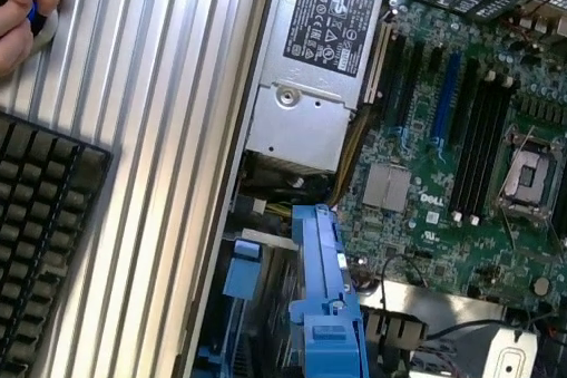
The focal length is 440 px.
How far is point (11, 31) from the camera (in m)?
0.35
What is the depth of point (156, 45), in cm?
42.7
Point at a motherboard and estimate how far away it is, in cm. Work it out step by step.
Position in the image: (473, 185)
Endpoints: (450, 292), (504, 21)
Size in pixels = √((504 − 450)² + (292 − 21)²) = 276 px
True size ≈ 28.9 cm
Depth = focal length × true size ÷ size in pixels = 440 × 28.9 ÷ 276 = 46.1 cm
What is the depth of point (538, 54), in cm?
46.0
